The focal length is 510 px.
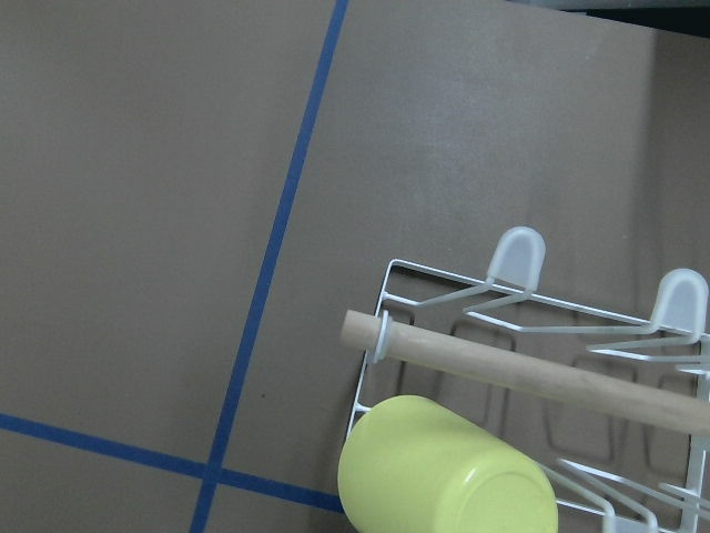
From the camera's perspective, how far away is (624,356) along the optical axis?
35.6cm

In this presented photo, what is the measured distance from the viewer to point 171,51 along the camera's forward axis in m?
0.41

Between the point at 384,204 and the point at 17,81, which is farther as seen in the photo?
the point at 17,81

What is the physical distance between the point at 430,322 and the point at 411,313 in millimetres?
15

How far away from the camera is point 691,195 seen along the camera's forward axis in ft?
1.25

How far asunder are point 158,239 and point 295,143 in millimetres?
125

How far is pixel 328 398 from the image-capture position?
354 millimetres

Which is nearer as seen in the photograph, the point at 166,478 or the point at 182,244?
the point at 166,478

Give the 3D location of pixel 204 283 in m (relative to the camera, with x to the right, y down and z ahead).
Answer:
(-0.110, 0.014, 0.372)

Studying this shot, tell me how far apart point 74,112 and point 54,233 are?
98 mm

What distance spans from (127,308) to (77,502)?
0.13m

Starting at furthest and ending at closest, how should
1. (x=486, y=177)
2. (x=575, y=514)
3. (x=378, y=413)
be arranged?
(x=486, y=177)
(x=575, y=514)
(x=378, y=413)

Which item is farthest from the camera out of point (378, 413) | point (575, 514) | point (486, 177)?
point (486, 177)

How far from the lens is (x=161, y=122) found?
398 millimetres

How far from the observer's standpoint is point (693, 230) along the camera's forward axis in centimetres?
37.5

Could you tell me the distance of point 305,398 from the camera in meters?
0.35

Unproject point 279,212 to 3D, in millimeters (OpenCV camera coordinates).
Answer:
(-58, -39, 382)

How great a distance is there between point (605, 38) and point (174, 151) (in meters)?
0.35

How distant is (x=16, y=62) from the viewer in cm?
41.1

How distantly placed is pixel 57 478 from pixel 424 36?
421 millimetres

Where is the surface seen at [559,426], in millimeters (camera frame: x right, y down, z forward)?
(138, 110, 348)

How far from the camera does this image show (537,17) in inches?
16.26

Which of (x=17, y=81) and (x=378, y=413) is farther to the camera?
(x=17, y=81)
